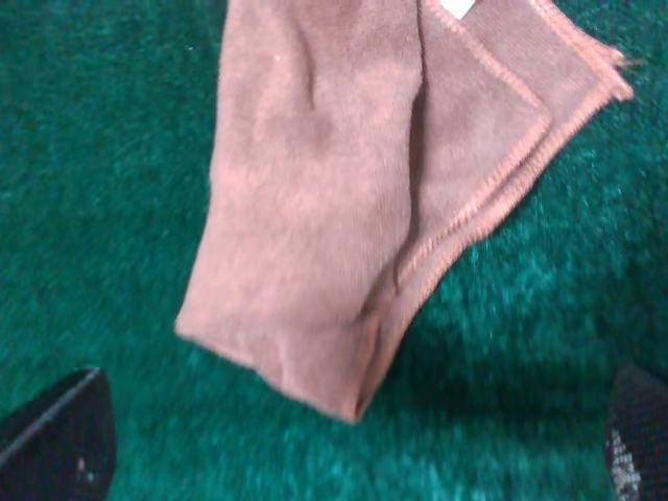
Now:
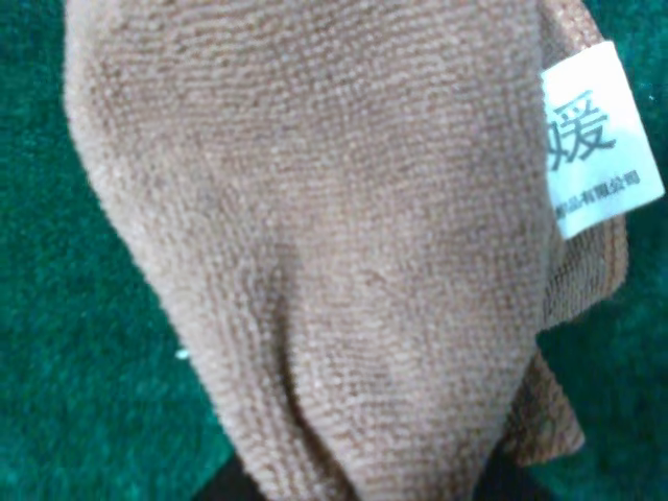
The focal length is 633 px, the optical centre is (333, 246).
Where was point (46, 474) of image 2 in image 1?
[123, 341]
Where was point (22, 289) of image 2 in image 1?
[102, 181]
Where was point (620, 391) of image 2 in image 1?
[615, 255]
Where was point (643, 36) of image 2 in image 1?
out of view
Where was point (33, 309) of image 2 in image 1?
[112, 198]
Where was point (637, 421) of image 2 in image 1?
[633, 282]
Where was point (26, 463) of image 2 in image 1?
[106, 332]
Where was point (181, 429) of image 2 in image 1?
hidden
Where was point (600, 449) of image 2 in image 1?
[601, 309]
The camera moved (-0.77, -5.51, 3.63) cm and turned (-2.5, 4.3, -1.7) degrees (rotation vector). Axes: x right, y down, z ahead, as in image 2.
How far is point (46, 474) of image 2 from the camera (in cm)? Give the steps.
Match in image 1: (123, 341)
Lens distortion: small
With the camera's turn undone = (123, 341) rotated by (2.5, -4.3, 1.7) degrees = (68, 308)
Disparity in y = 308 - 474 = -166 px
Pixels from centre = 308 - 246 = 62 px
Depth = (focal length × move down - pixels from centre × move ahead) / disparity = (633 × (-5.51) - 62 × 3.63) / (-166) = (-3487.83 - 225.06) / (-166) = -3712.89 / (-166) = 22.4 cm
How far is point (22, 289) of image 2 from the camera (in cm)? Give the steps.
Match in image 1: (102, 181)
Lens distortion: small
With the camera's turn undone = (102, 181) rotated by (2.5, -4.3, 1.7) degrees = (48, 143)
Disparity in y = 143 - 289 = -146 px
Pixels from centre = 143 - 246 = -103 px
Depth = (focal length × move down - pixels from centre × move ahead) / disparity = (633 × (-5.51) - (-103) × 3.63) / (-146) = (-3487.83 - (-373.89)) / (-146) = -3113.94 / (-146) = 21.3 cm
